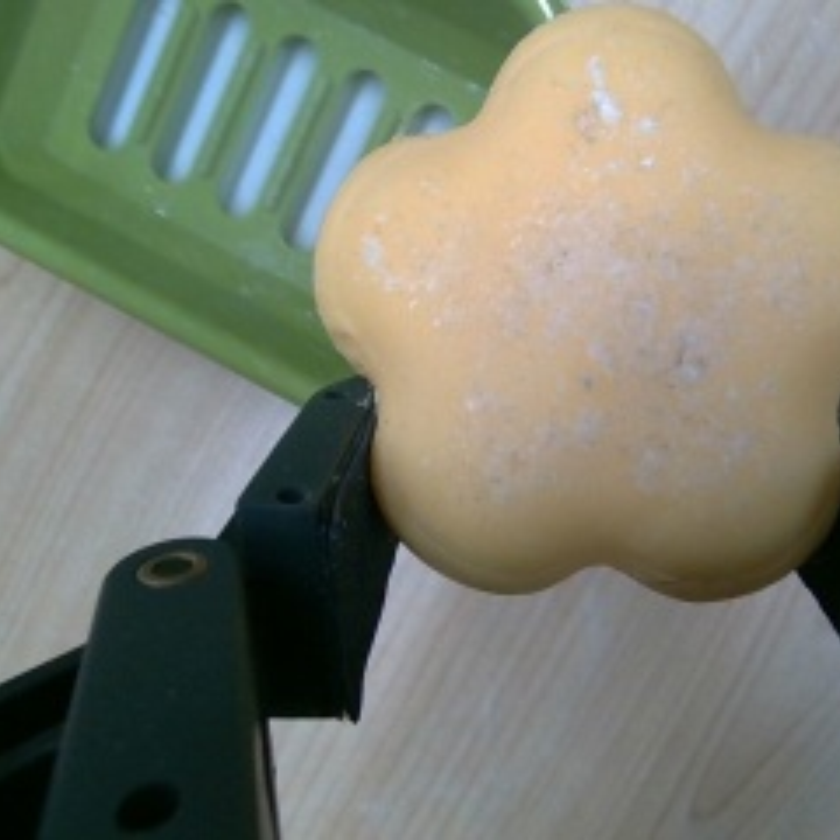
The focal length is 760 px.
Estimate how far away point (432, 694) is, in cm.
19.3
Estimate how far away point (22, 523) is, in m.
0.201
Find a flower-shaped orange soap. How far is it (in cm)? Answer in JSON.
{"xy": [614, 271], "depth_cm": 6.9}
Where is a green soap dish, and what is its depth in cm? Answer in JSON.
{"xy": [134, 131], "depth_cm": 17.1}
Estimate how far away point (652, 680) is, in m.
0.186
